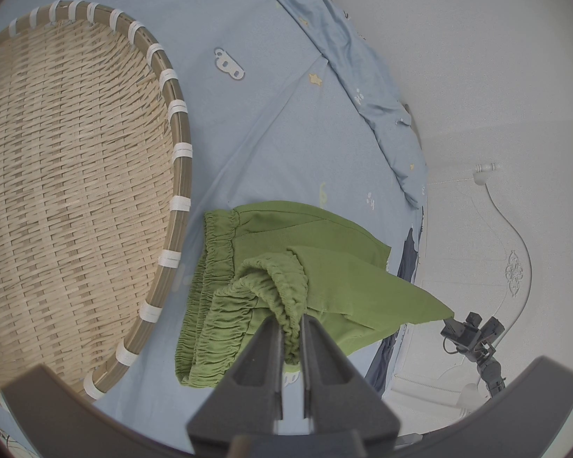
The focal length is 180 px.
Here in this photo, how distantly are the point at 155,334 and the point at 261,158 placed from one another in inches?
8.59

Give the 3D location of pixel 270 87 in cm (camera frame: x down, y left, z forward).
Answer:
(-20.2, 2.4, 21.6)

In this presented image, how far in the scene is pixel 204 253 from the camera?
0.16 m

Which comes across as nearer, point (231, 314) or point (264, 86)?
point (231, 314)

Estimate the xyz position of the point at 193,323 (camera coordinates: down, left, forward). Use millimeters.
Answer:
(89, 87, 148)

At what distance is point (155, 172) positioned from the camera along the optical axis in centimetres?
10.9

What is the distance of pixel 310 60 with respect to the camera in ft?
0.92

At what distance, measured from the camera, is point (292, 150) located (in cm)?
24.6

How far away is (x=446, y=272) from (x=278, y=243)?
1048mm

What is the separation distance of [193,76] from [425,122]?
5.777 ft

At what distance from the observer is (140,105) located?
90 mm

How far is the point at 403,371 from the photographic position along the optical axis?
0.67 meters

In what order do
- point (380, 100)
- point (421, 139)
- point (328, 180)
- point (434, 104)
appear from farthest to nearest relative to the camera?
point (421, 139) → point (434, 104) → point (380, 100) → point (328, 180)

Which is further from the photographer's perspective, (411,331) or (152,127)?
(411,331)

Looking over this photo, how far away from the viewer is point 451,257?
2.522 ft

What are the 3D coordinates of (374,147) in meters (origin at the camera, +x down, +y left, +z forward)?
(-0.238, -0.257, 0.467)

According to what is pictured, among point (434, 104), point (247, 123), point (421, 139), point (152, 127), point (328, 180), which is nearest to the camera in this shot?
point (152, 127)

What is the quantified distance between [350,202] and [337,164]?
8.1 cm

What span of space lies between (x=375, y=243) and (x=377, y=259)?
0.121 ft

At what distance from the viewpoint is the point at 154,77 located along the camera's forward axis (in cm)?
7.9

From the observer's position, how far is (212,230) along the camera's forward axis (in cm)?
15.7

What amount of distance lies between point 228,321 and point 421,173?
36.49 inches
